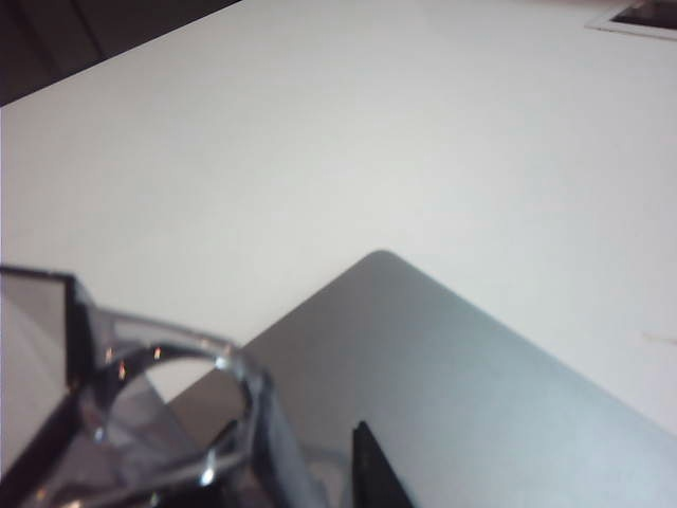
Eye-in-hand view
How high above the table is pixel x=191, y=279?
~0.000 metres.

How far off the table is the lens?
~0.181 metres.

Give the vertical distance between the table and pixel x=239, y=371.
~0.023 metres.

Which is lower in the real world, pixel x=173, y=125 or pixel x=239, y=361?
Pixel x=173, y=125.

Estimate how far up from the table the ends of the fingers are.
~0.092 metres.

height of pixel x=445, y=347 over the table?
~0.021 metres.

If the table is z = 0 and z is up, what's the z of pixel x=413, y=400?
~0.021 metres.

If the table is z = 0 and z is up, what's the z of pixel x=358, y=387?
~0.021 metres.

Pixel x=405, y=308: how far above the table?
~0.021 metres.

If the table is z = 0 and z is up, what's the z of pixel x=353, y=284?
~0.021 metres.

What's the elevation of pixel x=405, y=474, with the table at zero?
~0.021 metres.

